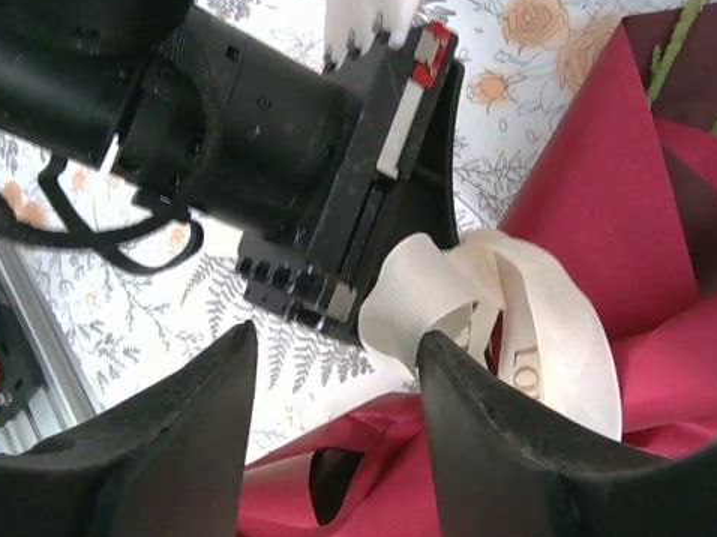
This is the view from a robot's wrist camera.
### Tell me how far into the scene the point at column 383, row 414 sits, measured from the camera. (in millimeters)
262 mm

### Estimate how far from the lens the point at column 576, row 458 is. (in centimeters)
7 cm

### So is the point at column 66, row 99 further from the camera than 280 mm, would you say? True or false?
false

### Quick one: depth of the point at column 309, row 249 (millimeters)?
163 mm

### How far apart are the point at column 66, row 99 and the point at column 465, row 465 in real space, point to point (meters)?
0.13 m

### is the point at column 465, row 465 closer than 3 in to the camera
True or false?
false

